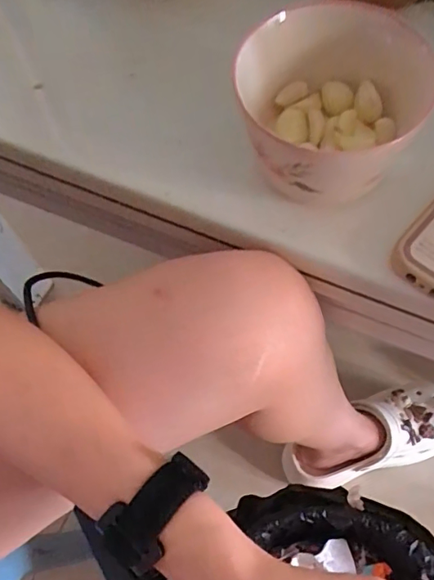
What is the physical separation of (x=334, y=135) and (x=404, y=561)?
35.7 centimetres

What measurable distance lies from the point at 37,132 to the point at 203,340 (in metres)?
0.257

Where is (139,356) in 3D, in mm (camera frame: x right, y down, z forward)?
(-44, 39, 284)

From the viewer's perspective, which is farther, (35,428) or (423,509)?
(423,509)

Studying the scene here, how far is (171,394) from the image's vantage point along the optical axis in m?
0.294

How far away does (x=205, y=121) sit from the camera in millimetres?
414

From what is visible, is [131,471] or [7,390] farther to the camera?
[7,390]

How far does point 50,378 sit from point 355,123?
23.9 cm

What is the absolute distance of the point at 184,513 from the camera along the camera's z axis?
22.7 centimetres

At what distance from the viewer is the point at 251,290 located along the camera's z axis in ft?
0.947

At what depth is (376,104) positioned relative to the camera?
0.334 meters

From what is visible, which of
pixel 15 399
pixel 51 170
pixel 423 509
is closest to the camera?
pixel 15 399

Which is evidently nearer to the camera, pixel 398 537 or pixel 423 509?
pixel 398 537

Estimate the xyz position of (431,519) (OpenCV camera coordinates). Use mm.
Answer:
(300, 319, 636)

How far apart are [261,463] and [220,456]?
2.49 inches

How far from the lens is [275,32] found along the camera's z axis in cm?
32.7

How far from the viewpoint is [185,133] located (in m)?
0.417

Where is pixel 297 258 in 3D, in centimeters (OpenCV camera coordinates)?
(5.1, -1.8, 32.0)

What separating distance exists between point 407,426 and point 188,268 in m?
0.454

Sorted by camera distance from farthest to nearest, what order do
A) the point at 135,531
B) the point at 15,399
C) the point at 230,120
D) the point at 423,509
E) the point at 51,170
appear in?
the point at 423,509 → the point at 230,120 → the point at 51,170 → the point at 15,399 → the point at 135,531

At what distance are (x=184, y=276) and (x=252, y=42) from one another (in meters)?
0.142

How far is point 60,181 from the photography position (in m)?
0.383

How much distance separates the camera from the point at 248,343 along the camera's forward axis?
0.935 feet
